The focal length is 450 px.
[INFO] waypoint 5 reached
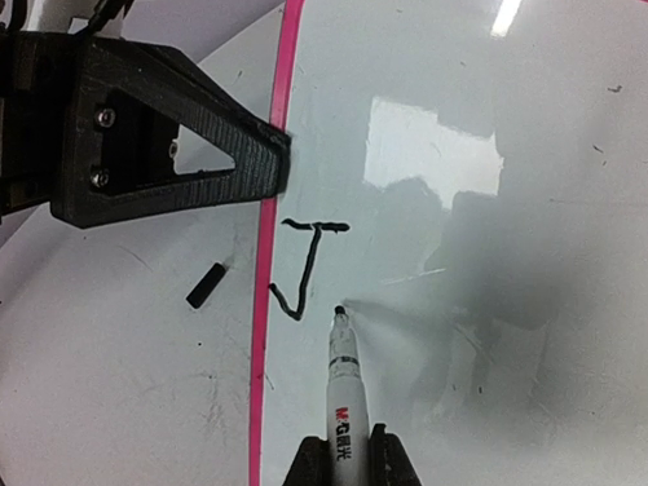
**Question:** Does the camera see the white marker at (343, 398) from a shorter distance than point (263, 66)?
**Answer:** yes

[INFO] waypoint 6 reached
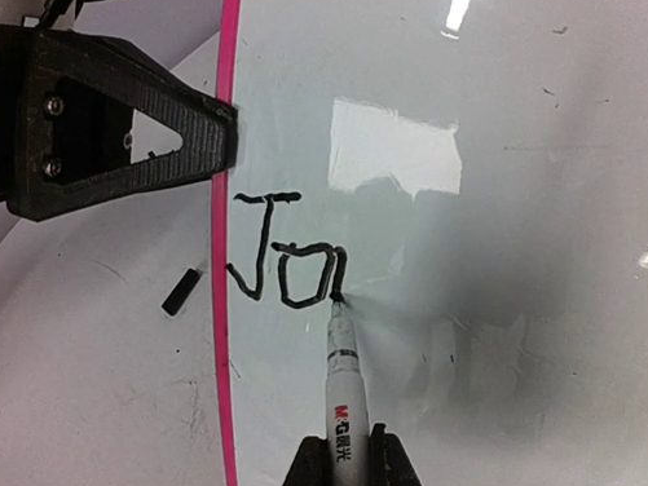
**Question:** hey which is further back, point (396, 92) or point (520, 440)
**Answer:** point (520, 440)

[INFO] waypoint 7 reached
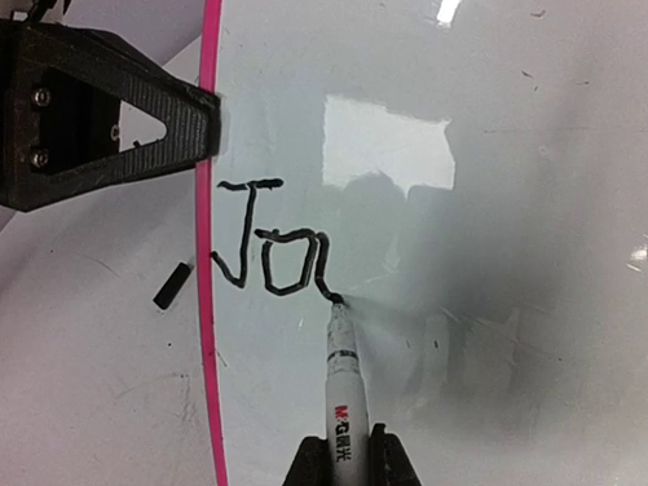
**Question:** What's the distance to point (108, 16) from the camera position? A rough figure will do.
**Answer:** 52 cm

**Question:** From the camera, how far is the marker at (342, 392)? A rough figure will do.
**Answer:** 10 cm

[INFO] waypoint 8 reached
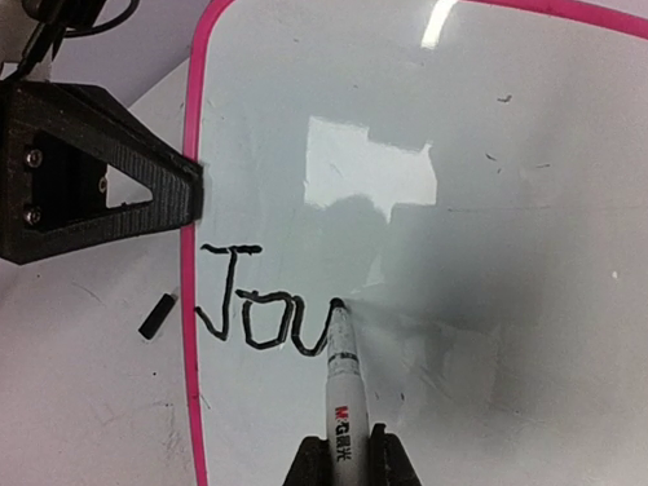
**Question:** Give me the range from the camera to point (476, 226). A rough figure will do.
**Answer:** 12 cm

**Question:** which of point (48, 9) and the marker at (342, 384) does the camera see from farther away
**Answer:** point (48, 9)

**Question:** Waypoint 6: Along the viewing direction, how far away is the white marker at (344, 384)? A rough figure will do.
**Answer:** 11 cm

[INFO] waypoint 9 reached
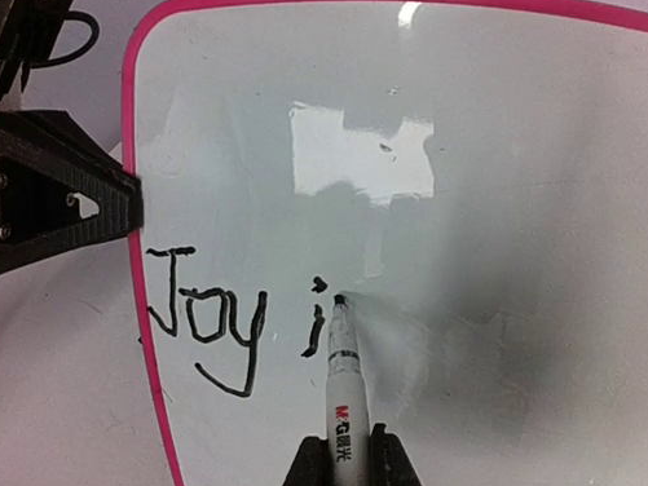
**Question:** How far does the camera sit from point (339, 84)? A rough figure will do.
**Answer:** 12 cm

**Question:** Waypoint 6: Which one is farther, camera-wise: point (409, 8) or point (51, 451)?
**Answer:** point (51, 451)

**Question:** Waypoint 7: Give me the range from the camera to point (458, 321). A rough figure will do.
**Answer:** 13 cm

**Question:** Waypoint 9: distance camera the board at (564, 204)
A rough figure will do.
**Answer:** 11 cm

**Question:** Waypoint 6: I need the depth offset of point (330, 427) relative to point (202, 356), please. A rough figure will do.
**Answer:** -23 cm

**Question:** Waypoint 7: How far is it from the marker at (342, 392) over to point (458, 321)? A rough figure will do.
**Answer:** 5 cm

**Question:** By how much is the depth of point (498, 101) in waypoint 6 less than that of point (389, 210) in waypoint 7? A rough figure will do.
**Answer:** 2 cm

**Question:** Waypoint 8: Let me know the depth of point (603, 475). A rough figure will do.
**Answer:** 14 cm

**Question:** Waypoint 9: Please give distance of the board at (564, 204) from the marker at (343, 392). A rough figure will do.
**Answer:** 8 cm

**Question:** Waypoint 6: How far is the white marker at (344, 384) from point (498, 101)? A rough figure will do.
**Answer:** 8 cm

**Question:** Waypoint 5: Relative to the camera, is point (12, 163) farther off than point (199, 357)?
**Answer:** no

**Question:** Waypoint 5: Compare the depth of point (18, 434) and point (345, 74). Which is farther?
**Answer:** point (18, 434)

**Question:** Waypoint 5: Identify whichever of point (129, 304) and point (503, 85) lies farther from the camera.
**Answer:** point (129, 304)

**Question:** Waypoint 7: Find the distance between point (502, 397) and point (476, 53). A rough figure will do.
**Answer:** 11 cm

